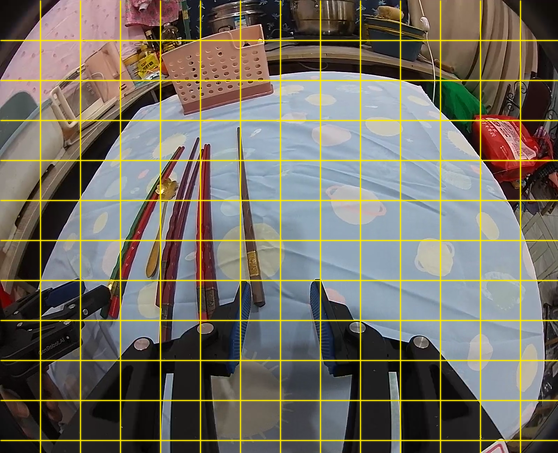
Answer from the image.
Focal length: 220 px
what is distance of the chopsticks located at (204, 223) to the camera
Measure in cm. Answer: 18.1 cm.
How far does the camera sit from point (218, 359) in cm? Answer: 6.1 cm.
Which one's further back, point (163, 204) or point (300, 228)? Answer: Point (163, 204).
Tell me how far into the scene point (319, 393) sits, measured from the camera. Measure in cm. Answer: 10.2 cm.
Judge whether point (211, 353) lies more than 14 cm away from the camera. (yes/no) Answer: No.
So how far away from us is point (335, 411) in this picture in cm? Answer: 9.4 cm.
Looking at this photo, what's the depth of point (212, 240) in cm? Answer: 17.4 cm.
